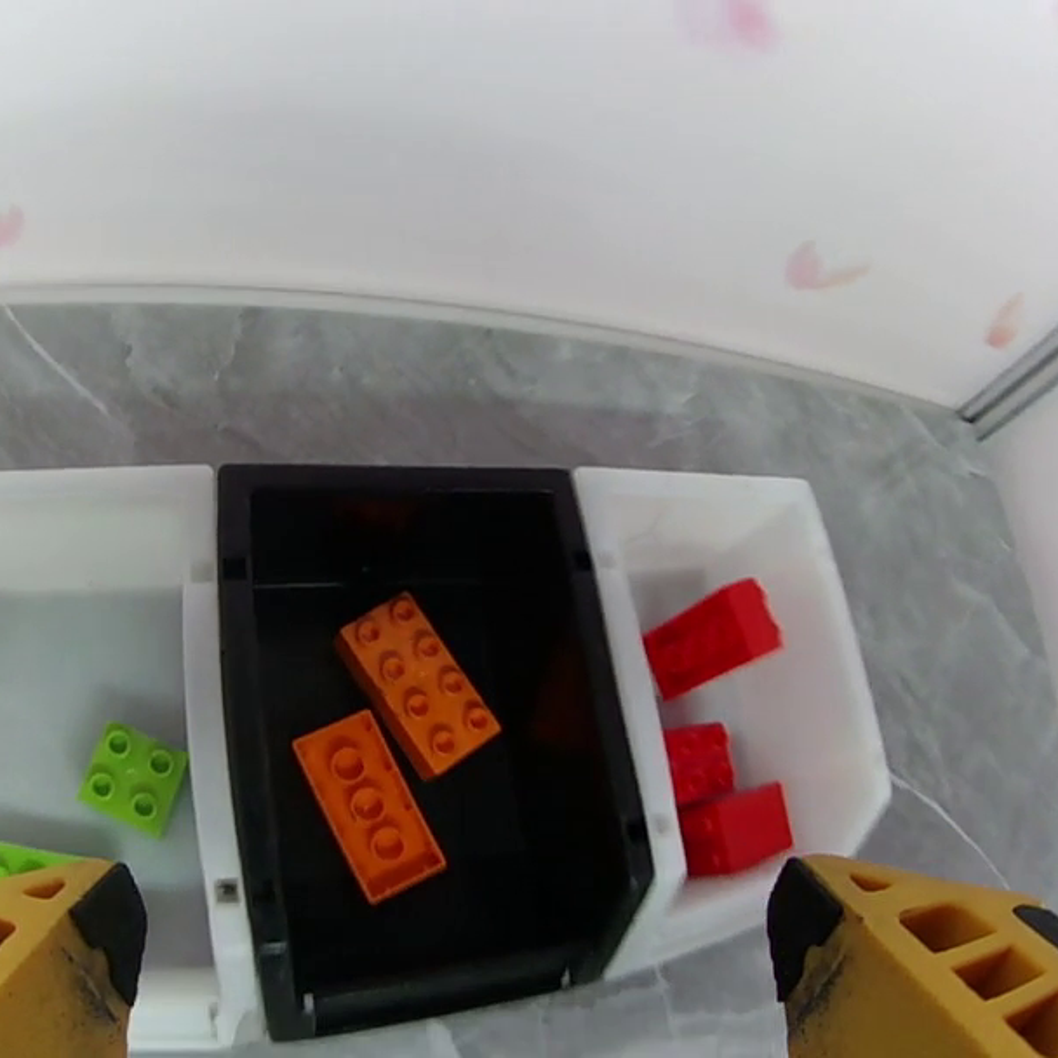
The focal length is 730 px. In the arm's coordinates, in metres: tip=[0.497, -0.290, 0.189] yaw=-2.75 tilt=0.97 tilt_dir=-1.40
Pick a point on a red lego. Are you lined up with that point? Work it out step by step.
Red lego: pixel (726, 630)
Spot straight below the gripper: (317, 887)
Error right in the image ≈ 0.144 m
Error up in the image ≈ 0.095 m
Image right, in the arm's axes = (cos(yaw), sin(yaw)) = (cos(-2.75), sin(-2.75)) = (-0.924, -0.382)
Image up, in the arm's axes = (-sin(yaw), cos(yaw)) = (0.382, -0.924)
Move = error right × image right + error up × image up = 0.144 × (-0.924, -0.382) + 0.095 × (0.382, -0.924) = (-0.097, -0.143) m
Goal = tip + move = (0.497, -0.290) + (-0.097, -0.143) = (0.400, -0.433) m
Distance to move = √((-0.097)² + (-0.143)²) = 0.173 m
Lined up (within 0.02 m)? 0.173 ≥ 0.02, so no
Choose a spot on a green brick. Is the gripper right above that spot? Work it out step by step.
Green brick: pixel (136, 773)
Spot straight below the gripper: (317, 887)
Error right in the image ≈ -0.067 m
Error up in the image ≈ 0.034 m
Image right, in the arm's axes = (cos(yaw), sin(yaw)) = (cos(-2.75), sin(-2.75)) = (-0.924, -0.382)
Image up, in the arm's axes = (-sin(yaw), cos(yaw)) = (0.382, -0.924)
Move = error right × image right + error up × image up = -0.067 × (-0.924, -0.382) + 0.034 × (0.382, -0.924) = (0.075, -0.006) m
Goal = tip + move = (0.497, -0.290) + (0.075, -0.006) = (0.572, -0.296) m
Distance to move = √(0.075² + (-0.006)²) = 0.075 m
Lined up (within 0.02 m)? 0.075 ≥ 0.02, so no
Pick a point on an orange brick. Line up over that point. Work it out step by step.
Orange brick: pixel (383, 836)
Spot straight below the gripper: (317, 887)
Error right in the image ≈ 0.022 m
Error up in the image ≈ 0.021 m
Image right, in the arm's axes = (cos(yaw), sin(yaw)) = (cos(-2.75), sin(-2.75)) = (-0.924, -0.382)
Image up, in the arm's axes = (-sin(yaw), cos(yaw)) = (0.382, -0.924)
Move = error right × image right + error up × image up = 0.022 × (-0.924, -0.382) + 0.021 × (0.382, -0.924) = (-0.012, -0.028) m
Goal = tip + move = (0.497, -0.290) + (-0.012, -0.028) = (0.485, -0.318) m
Distance to move = √((-0.012)² + (-0.028)²) = 0.030 m
Lined up to begin with (within 0.02 m)? 0.030 ≥ 0.02, so no
